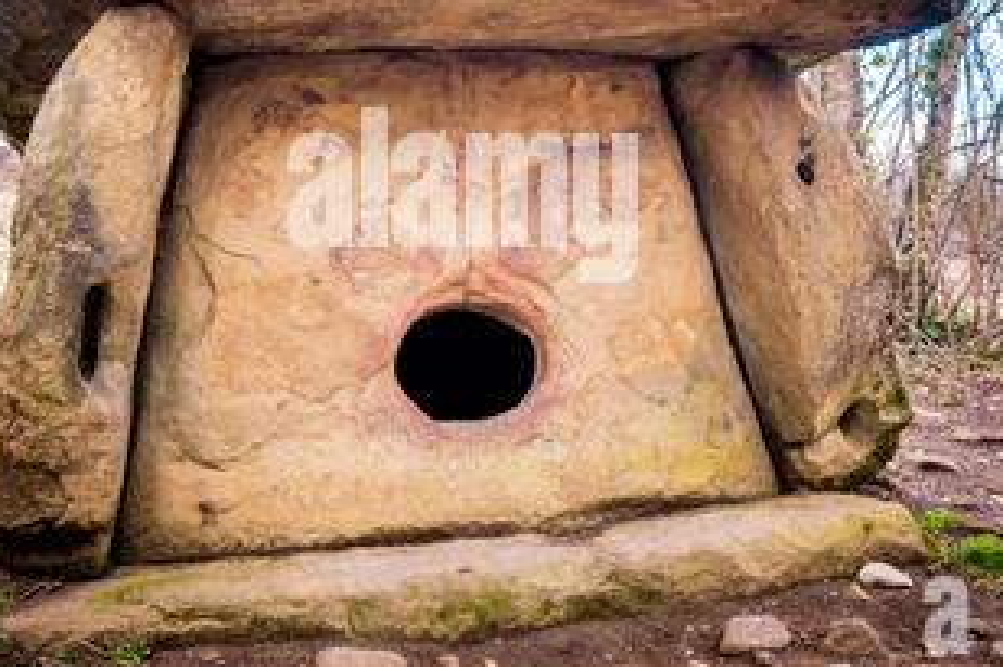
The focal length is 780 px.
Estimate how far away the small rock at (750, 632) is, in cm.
182.7
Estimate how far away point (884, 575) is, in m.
2.109
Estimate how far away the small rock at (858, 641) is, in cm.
179.3
